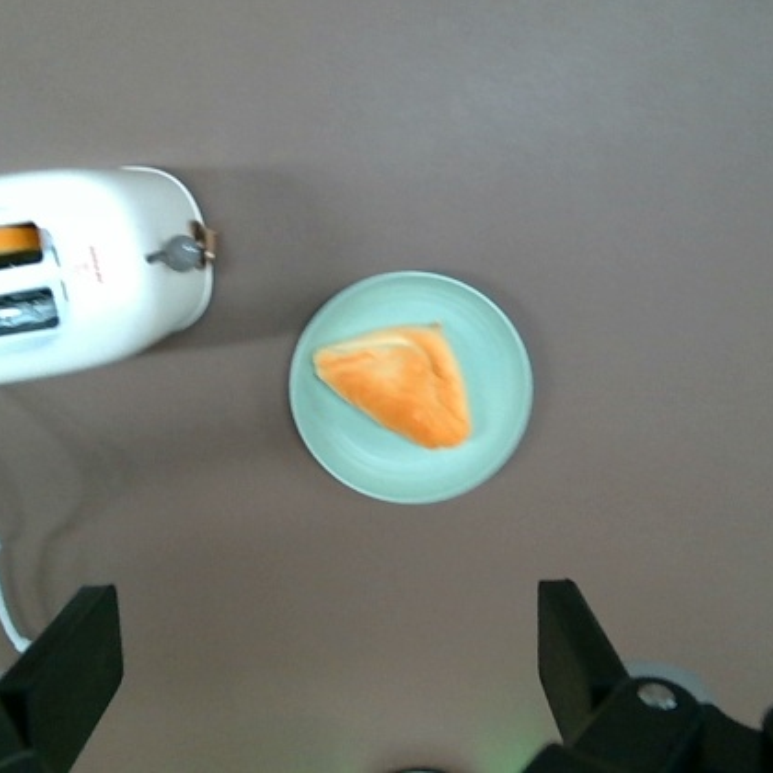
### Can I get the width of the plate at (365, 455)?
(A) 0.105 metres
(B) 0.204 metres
B

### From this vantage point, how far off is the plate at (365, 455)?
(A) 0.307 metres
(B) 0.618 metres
B

